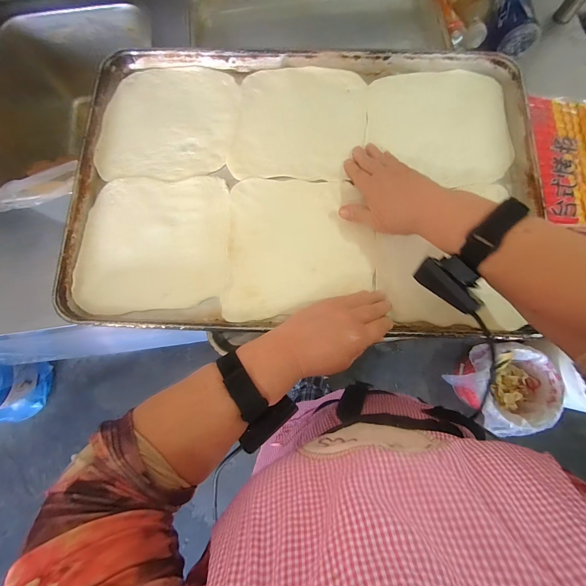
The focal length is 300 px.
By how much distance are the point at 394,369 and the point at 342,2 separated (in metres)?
1.179

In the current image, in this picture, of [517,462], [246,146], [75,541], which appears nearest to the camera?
[75,541]

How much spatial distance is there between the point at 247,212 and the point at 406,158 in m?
0.232

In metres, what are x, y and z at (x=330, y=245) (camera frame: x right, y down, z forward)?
(0.049, -0.063, 0.393)

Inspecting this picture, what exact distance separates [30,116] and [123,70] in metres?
0.234

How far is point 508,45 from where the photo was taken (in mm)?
599

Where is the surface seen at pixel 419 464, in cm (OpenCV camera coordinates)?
(8.8, 12.0, 20.8)

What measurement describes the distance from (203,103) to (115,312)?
0.324m

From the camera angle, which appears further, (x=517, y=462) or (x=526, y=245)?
(x=526, y=245)

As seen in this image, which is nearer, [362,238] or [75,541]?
[75,541]

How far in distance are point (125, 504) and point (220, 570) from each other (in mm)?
85

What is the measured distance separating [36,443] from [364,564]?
1762 millimetres

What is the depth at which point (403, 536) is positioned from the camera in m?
0.166

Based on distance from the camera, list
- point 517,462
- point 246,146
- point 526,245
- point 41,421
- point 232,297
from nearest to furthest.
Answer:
point 517,462, point 526,245, point 232,297, point 246,146, point 41,421

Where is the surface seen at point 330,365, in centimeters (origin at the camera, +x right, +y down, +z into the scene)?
(3.8, 7.3, 29.8)

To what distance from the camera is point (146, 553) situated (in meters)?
0.200

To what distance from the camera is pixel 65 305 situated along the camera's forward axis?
14.63 inches

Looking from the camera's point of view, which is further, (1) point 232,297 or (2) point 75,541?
(1) point 232,297

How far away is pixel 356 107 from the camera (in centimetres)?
43.6

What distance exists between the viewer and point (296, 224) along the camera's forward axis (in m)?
0.397

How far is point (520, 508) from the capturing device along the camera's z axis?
18.5 cm

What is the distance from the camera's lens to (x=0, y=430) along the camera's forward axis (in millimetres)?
1302

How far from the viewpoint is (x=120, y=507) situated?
21.7 cm
